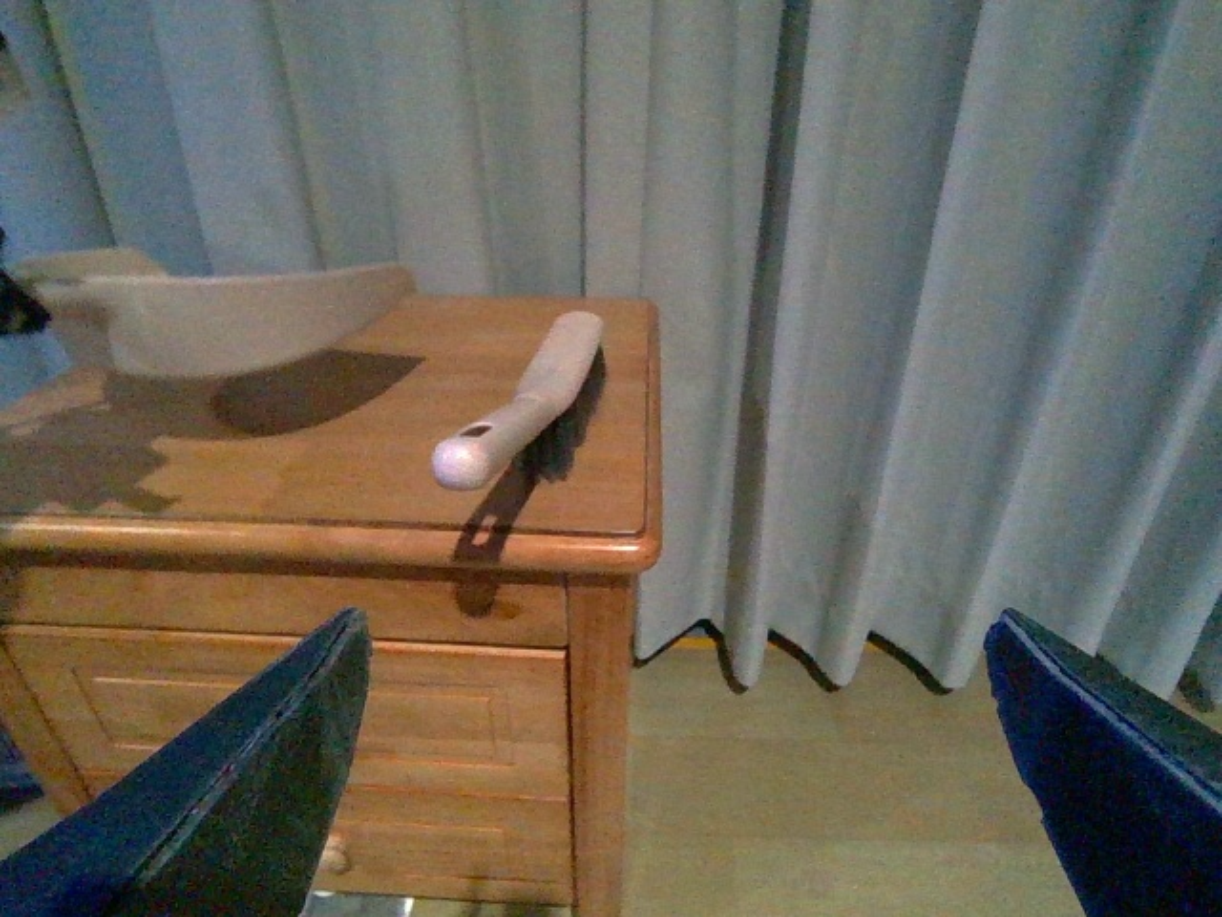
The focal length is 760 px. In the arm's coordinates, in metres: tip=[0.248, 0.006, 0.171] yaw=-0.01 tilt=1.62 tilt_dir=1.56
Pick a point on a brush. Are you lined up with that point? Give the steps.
Brush: at (516, 405)
Where the gripper would land if lowered vertically: below the image
Gap right in the image: about -0.063 m
Gap up in the image: about 0.296 m
Image right, in the arm's axes = (cos(yaw), sin(yaw)) = (cos(-0.01), sin(-0.01)) = (1.000, -0.010)
Image up, in the arm's axes = (-sin(yaw), cos(yaw)) = (0.010, 1.000)
Move = gap right * image right + gap up * image up = -0.063 * (1.000, -0.010) + 0.296 * (0.010, 1.000) = (-0.060, 0.297) m
Target = tip + move = (0.248, 0.006) + (-0.060, 0.297) = (0.188, 0.303) m
Length of the move = sqrt((-0.060)^2 + 0.297^2) = 0.303 m
Lined up (within 0.02 m)? 0.303 >= 0.02, so no
